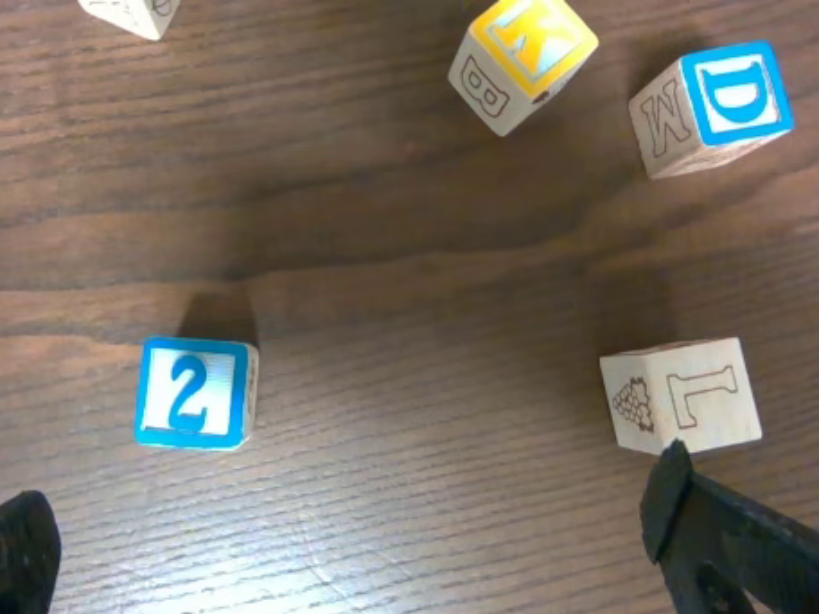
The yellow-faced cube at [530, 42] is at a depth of 17.8 cm.
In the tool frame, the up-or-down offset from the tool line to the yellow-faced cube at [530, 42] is 7.5 cm up.
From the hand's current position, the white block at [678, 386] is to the right.
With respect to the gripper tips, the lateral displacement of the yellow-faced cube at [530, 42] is 5.8 cm to the right.
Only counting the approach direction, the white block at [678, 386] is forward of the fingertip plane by 7.5 cm.
